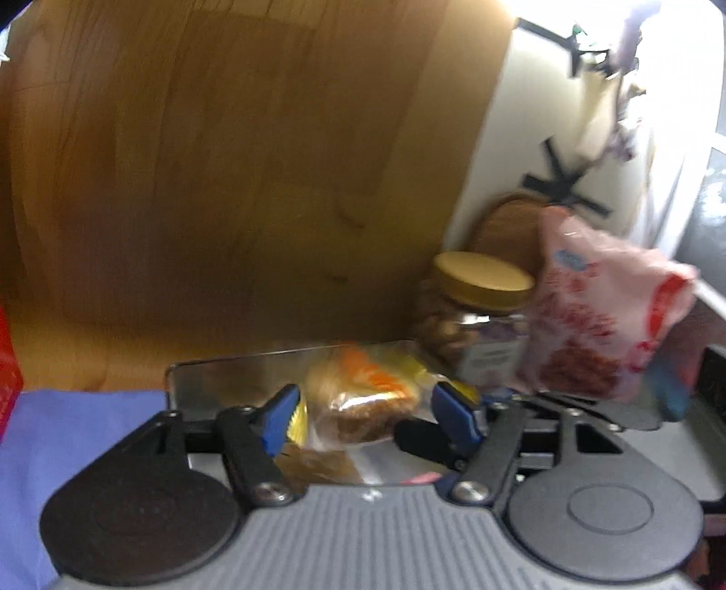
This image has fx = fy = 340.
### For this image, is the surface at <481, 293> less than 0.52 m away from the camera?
Yes

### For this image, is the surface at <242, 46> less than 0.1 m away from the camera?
No

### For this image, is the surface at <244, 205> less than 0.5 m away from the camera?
Yes

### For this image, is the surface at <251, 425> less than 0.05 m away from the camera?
No

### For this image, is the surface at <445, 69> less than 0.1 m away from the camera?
No

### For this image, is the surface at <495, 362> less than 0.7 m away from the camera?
Yes

